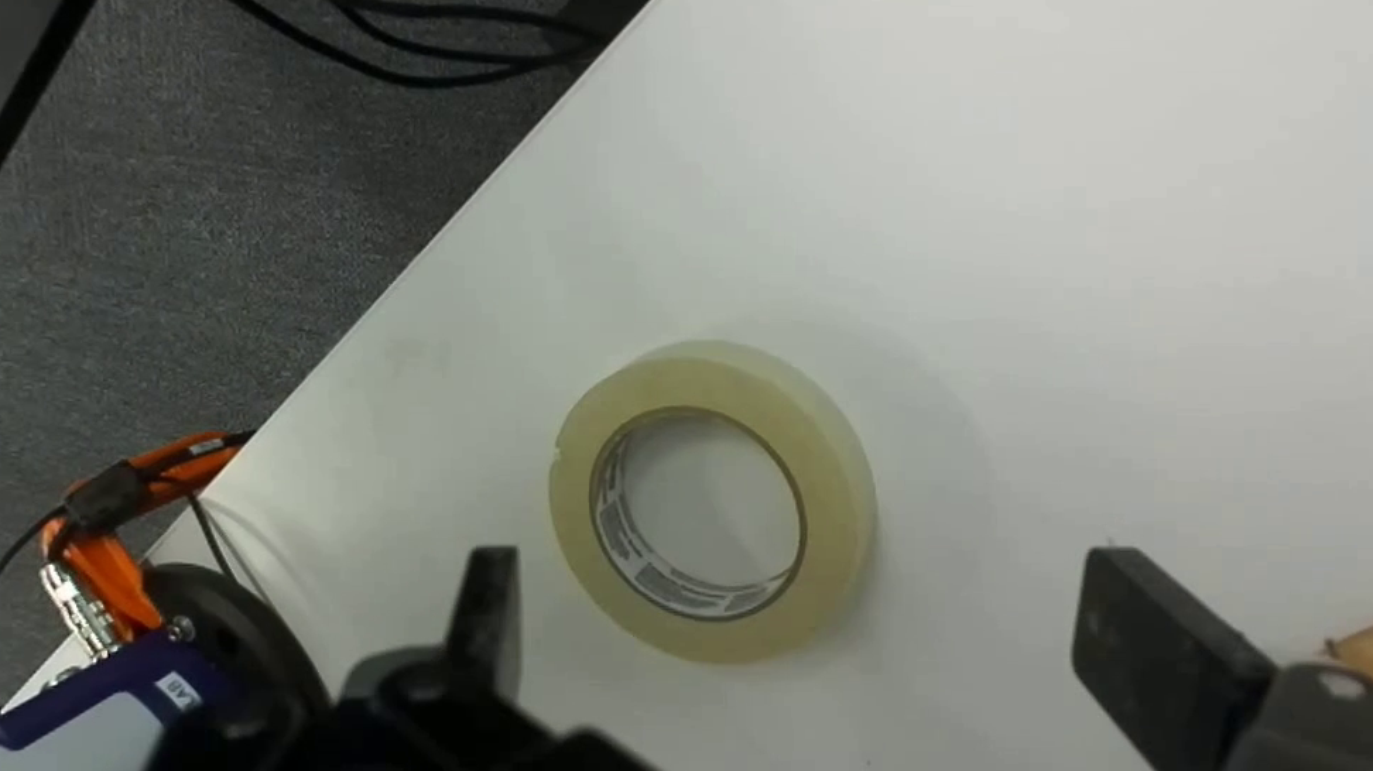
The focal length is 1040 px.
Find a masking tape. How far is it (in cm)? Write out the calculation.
Position in the image: (695, 384)
Edges: (652, 355), (775, 655)
Size in pixels = √((775 - 652)² + (655 - 355)²) = 324 px
Physical size ≈ 11.9 cm
Distance = focal length · physical size / size in pixels = 1040 · 11.9 / 324 = 38.2 cm
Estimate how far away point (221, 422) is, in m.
1.574
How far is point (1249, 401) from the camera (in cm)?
29.2
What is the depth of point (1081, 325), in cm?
30.6
